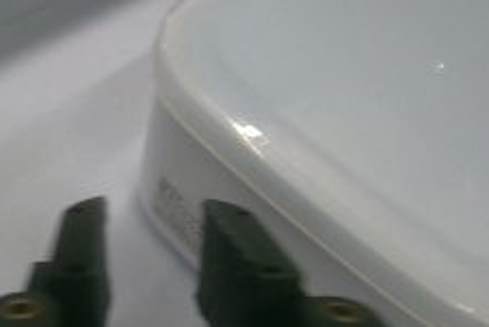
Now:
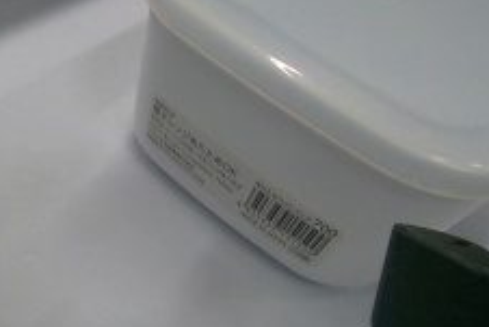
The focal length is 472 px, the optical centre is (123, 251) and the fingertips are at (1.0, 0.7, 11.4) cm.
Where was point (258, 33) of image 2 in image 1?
[268, 130]
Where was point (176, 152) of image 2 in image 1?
[184, 233]
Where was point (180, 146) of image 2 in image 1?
[189, 228]
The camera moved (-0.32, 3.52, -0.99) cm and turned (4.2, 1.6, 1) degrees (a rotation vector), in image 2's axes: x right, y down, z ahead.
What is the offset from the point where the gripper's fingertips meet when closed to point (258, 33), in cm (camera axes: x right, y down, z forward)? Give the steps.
Same point in image 1: (268, 130)
Lens distortion: small
Without the rotation = (268, 130) rotated by (-4.2, -1.6, -1) degrees = (250, 165)
Disparity in y = 165 - 33 = 132 px
Pixels from centre = 165 - 251 = -86 px
Depth = (focal length * move down - pixels from centre * move ahead) / disparity = (472 * 3.52 - (-86) * (-0.99)) / 132 = (1661.44 - 85.14) / 132 = 1576.3 / 132 = 11.9 cm
Right of the camera = (x - centre x) * depth / focal length = (258 - 123) * 11.9 / 472 = 3.4 cm
Down from the camera = (y - centre y) * depth / focal length = (33 - 251) * 11.9 / 472 = -5.5 cm
From the fingertips = (right, down, depth) - fingertips = (3.4, -5.5, 11.9) - (1.0, 0.7, 11.4) = (2.4, -6.2, 0.5) cm
Between the fingers? no
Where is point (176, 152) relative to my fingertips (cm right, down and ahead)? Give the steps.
Same point in image 1: (184, 233)
Lens distortion: small
Without the rotation = (184, 233) rotated by (-4.2, -1.6, -1) degrees = (171, 267)
Disparity in y = 267 - 152 = 115 px
Pixels from centre = 267 - 251 = 16 px
Depth = (focal length * move down - pixels from centre * move ahead) / disparity = (472 * 3.52 - 16 * (-0.99)) / 115 = (1661.44 - (-15.84)) / 115 = 1677.28 / 115 = 14.6 cm
Right of the camera = (x - centre x) * depth / focal length = (176 - 123) * 14.6 / 472 = 1.6 cm
Down from the camera = (y - centre y) * depth / focal length = (152 - 251) * 14.6 / 472 = -3.1 cm
From the fingertips = (right, down, depth) - fingertips = (1.6, -3.1, 14.6) - (1.0, 0.7, 11.4) = (0.6, -3.8, 3.2) cm
Between the fingers? no
